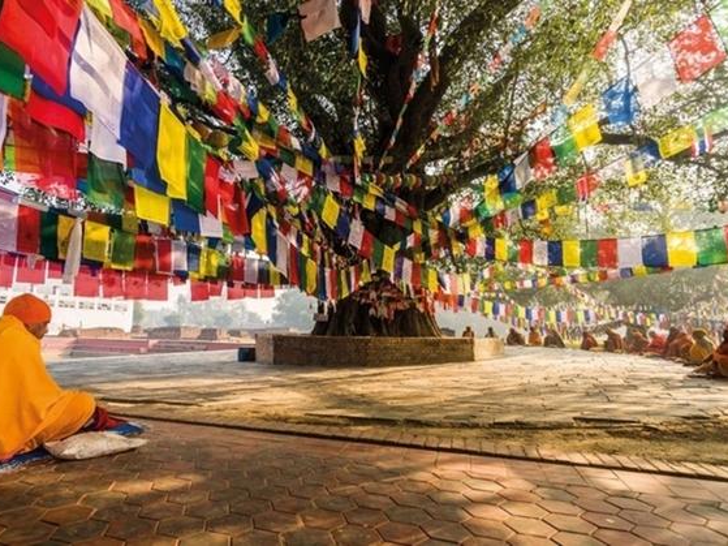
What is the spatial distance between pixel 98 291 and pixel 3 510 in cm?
1244

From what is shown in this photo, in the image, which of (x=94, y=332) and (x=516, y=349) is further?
(x=94, y=332)

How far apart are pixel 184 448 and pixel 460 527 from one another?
2.42m

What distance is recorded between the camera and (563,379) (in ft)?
29.2

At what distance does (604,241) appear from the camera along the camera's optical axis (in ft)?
35.8

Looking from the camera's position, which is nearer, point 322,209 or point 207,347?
point 322,209

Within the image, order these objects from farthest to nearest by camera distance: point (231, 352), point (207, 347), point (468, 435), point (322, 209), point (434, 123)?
point (207, 347) > point (231, 352) > point (434, 123) > point (322, 209) > point (468, 435)

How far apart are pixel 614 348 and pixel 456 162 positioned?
11755mm

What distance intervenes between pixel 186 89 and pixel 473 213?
316 inches

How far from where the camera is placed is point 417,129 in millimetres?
11564

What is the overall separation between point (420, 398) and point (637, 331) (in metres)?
16.6

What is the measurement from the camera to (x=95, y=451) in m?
3.50

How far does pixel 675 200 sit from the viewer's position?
53.9 ft

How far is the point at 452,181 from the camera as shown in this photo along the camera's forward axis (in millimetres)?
12930

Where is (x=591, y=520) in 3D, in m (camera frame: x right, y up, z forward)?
(1.23, -1.35, 2.72)

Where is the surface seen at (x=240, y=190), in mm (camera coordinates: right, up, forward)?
(-1973, 1302, 7416)

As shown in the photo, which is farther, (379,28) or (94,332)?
(94,332)

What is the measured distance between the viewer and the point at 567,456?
387cm

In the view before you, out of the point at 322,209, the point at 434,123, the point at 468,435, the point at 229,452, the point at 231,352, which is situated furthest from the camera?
the point at 231,352

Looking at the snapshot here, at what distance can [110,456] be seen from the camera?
11.7 ft

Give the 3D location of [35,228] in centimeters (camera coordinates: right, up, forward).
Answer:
(-529, 71, 724)

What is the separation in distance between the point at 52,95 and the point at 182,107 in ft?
13.7

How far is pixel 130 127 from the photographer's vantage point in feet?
12.2
